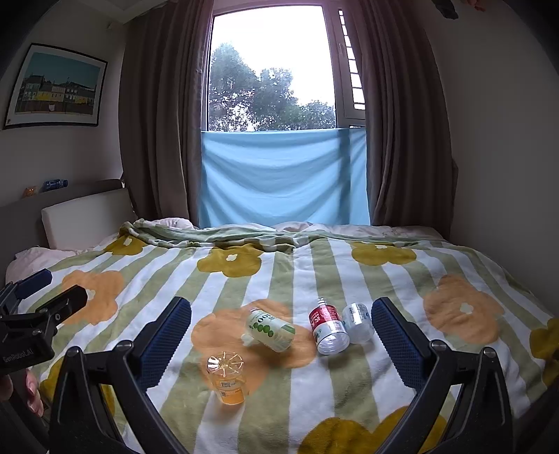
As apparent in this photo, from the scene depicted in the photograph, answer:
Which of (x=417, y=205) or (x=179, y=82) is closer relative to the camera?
(x=179, y=82)

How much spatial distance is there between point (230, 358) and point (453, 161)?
176.9 cm

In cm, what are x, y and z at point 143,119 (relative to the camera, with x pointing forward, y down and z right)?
(93.3, -68.9, -79.2)

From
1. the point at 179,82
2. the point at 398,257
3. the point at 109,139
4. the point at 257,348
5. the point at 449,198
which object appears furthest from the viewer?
the point at 449,198

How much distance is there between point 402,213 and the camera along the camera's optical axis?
1.289m

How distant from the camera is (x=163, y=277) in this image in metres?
0.635

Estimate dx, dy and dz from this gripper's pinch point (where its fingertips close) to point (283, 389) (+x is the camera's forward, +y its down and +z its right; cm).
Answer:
(16.4, 21.3, 0.6)

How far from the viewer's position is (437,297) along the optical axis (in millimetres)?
460

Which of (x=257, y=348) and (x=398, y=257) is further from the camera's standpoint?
(x=398, y=257)

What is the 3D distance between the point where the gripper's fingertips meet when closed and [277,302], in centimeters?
43.5

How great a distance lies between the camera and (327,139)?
1.270m

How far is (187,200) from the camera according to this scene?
125.0 centimetres

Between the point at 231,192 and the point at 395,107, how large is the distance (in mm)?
1207

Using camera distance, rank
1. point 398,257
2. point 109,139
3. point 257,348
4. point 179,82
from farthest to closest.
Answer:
point 109,139 > point 179,82 > point 398,257 > point 257,348

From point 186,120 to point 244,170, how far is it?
1.588 feet

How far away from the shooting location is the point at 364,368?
1.029 feet

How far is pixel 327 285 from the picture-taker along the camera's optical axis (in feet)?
1.940

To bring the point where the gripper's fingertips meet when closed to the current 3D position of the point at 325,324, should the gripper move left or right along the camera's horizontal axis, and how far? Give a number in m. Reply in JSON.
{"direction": "right", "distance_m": 0.087}

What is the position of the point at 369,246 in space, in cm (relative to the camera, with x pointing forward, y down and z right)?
(76.2, 3.2, 34.0)

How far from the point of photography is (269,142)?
1239 millimetres

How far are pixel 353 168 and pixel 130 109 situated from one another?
149.0cm

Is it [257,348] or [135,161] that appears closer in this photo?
[257,348]

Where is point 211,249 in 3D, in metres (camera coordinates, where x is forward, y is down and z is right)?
(0.837, 0.048, -0.274)

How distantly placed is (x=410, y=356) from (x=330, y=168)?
1.408 meters

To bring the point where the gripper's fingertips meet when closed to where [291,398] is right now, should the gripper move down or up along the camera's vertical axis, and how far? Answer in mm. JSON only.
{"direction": "down", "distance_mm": 218}

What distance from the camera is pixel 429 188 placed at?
1215mm

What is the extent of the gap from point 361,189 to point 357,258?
864 mm
